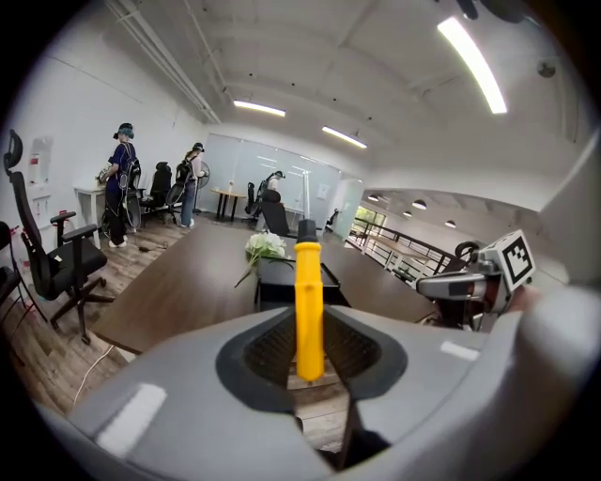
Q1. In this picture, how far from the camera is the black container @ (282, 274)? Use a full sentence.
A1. The distance from the camera to the black container @ (282, 274) is 0.40 metres.

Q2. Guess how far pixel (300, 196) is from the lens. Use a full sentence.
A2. Looking through the camera, pixel (300, 196) is about 4.13 metres away.

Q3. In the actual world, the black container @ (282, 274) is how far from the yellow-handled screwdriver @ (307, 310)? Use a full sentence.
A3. The black container @ (282, 274) and the yellow-handled screwdriver @ (307, 310) sit about 0.31 metres from each other.

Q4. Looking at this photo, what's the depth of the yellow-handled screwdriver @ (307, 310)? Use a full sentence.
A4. The estimated depth of the yellow-handled screwdriver @ (307, 310) from the camera is 0.10 metres.

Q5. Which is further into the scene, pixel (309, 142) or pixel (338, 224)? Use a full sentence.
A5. Of pixel (309, 142) and pixel (338, 224), the camera is farther from pixel (338, 224).

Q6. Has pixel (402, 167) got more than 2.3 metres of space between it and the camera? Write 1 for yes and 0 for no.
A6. 1

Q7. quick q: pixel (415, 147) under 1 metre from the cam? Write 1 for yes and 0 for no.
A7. 0

